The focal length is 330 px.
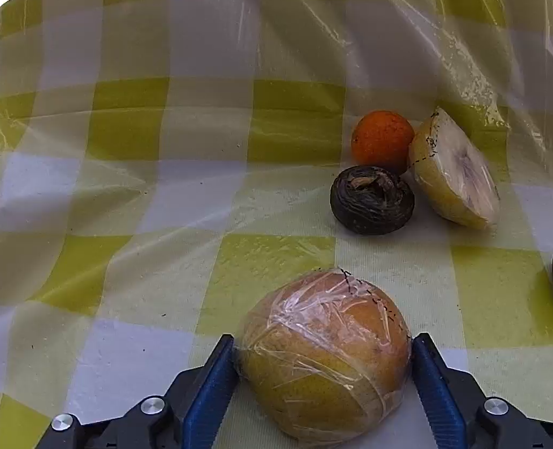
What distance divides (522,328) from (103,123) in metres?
0.27

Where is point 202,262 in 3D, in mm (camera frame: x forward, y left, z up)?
(160, 37, -18)

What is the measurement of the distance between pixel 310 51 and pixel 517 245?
162 mm

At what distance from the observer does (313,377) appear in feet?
0.29

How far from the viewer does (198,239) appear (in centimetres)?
17.1

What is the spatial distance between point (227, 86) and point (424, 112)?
0.12 metres

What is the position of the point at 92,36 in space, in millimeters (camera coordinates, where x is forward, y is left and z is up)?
(177, 132, 132)

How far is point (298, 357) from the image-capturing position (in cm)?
9.1

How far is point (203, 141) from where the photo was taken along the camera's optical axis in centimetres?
20.3

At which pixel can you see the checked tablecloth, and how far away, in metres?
(110, 279), 0.158 metres

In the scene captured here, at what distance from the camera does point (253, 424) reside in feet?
0.35

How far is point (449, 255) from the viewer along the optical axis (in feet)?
0.48

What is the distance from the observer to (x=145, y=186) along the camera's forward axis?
0.666ft

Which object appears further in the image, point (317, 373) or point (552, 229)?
point (552, 229)

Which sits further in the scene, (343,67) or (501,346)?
(343,67)

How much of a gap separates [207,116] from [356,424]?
0.19 m

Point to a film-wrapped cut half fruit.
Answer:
(453, 172)

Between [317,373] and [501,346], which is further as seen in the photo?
[501,346]

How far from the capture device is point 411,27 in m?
0.15
